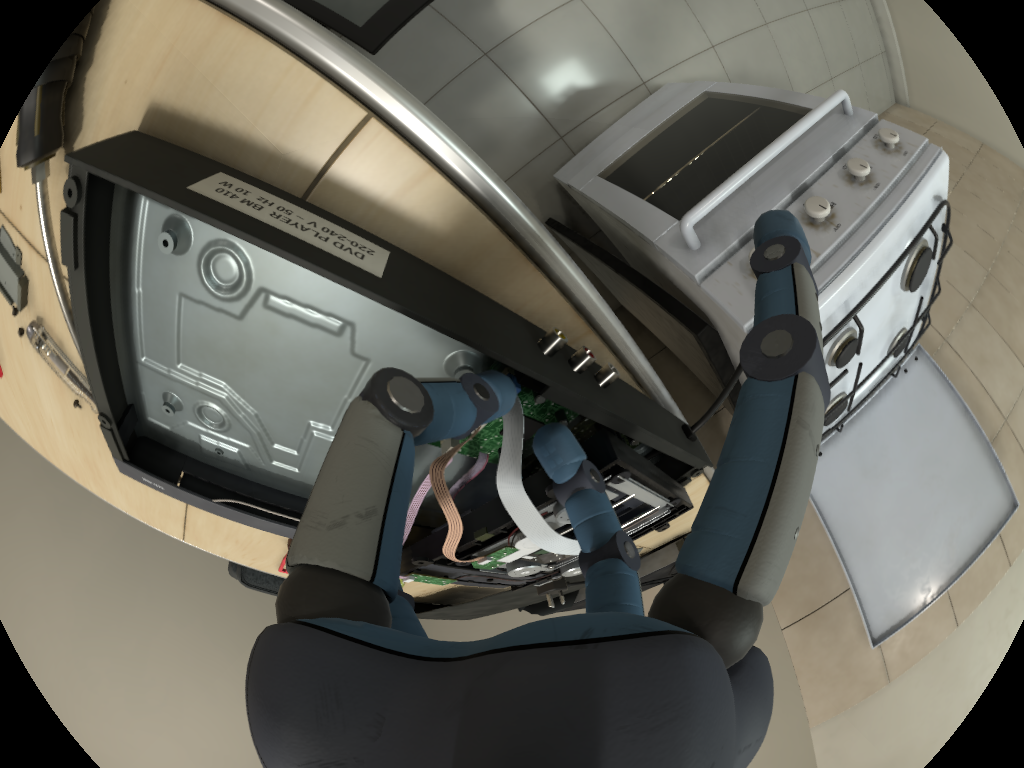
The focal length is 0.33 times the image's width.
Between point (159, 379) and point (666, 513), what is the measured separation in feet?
1.050

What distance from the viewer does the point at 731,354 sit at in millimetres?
488

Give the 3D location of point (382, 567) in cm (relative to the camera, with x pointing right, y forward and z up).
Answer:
(-2.0, 4.5, -2.8)

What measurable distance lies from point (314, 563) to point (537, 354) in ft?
0.334

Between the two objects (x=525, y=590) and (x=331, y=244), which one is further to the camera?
(x=525, y=590)

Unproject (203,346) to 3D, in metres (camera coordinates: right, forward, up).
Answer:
(-0.147, 0.114, 0.018)

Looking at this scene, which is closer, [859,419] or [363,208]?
[363,208]

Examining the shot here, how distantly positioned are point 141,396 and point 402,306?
0.650 feet

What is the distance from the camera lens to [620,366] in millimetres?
179

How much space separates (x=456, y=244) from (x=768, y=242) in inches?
4.07

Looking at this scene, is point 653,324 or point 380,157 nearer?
point 380,157

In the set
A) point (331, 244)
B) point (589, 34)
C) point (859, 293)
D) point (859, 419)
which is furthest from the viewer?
point (589, 34)

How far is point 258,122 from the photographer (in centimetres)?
6.6

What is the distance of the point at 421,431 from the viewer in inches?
3.06

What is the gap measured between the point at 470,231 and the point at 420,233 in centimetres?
1.8

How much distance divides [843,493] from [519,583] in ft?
2.415

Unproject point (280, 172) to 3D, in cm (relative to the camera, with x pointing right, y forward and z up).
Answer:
(-7.9, 8.1, 7.3)

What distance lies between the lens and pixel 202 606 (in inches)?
31.91

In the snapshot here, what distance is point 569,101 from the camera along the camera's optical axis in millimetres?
713

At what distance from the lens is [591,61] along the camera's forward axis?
62.4 centimetres

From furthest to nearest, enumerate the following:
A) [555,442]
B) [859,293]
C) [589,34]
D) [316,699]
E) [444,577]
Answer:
[589,34] > [859,293] > [444,577] > [555,442] > [316,699]

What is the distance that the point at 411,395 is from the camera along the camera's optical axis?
0.078m

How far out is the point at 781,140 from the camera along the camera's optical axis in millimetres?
268
